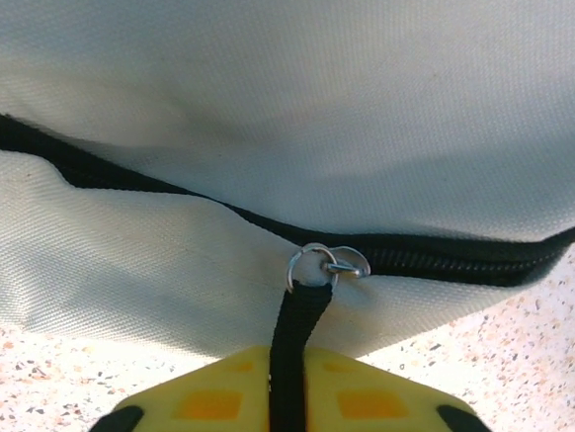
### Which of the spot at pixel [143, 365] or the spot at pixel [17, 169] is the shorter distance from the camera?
The spot at pixel [17, 169]

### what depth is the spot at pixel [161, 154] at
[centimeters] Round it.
10 cm

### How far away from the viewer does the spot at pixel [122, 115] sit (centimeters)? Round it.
10 cm

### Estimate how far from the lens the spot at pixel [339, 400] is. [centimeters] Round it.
7 cm

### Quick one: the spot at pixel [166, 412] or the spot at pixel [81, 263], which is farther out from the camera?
The spot at pixel [81, 263]

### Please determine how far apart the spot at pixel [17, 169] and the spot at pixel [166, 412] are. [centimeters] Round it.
7 cm

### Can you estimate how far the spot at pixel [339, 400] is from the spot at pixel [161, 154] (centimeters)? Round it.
8 cm

